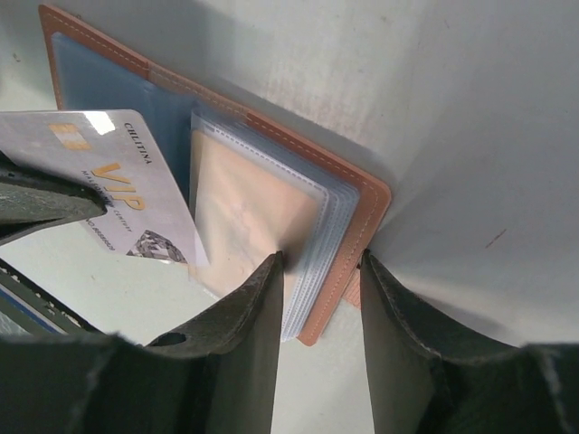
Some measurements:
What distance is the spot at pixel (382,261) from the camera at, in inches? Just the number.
5.8
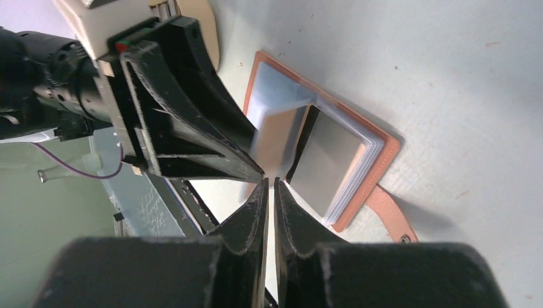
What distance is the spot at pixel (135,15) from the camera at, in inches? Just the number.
6.8
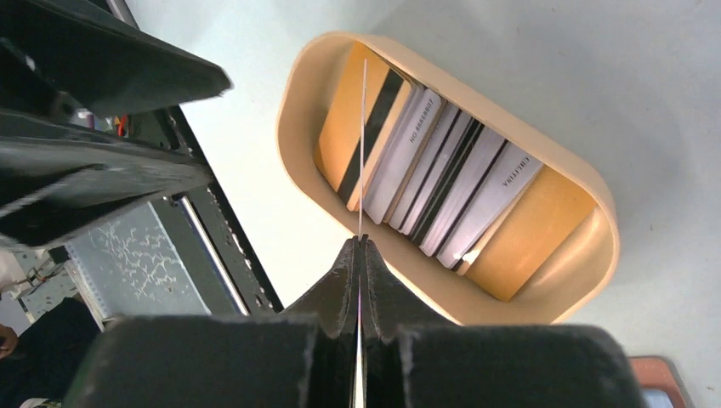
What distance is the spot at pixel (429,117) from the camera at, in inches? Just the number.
7.3
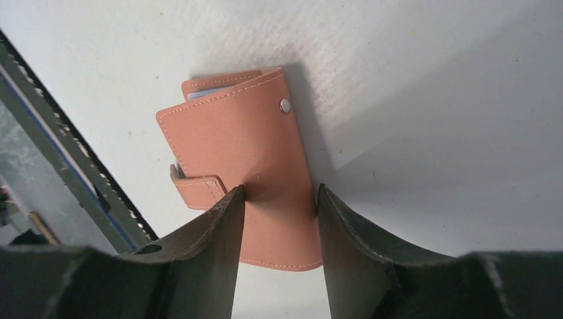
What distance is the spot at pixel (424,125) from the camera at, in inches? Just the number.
4.3
